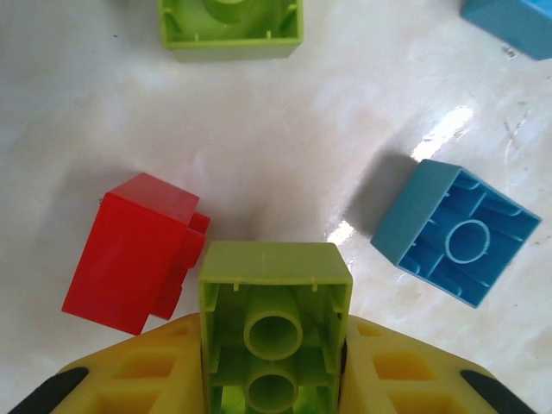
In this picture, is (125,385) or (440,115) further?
(440,115)

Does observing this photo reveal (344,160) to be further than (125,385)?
Yes

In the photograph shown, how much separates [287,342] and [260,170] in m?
0.052

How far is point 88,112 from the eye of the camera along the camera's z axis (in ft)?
0.321

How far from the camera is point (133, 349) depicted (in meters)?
0.070

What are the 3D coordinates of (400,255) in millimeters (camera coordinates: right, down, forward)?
(36, 13, 94)

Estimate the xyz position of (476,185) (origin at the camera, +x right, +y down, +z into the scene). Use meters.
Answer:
(0.056, -0.007, 0.092)

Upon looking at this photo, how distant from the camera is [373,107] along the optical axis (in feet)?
0.346

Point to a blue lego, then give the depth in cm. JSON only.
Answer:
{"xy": [456, 231], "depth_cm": 10.2}

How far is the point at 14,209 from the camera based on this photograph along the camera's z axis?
0.102 metres

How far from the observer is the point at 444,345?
13.1 centimetres

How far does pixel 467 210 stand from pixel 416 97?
3.8cm

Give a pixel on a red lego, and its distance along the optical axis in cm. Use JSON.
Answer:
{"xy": [134, 250], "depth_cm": 7.9}

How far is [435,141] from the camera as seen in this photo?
0.110 metres

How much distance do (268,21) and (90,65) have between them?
51 mm

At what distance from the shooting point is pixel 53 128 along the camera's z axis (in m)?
0.098

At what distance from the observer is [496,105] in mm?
109

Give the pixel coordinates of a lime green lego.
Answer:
(276,285)

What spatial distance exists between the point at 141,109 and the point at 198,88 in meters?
0.018

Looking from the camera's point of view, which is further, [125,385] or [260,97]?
[260,97]
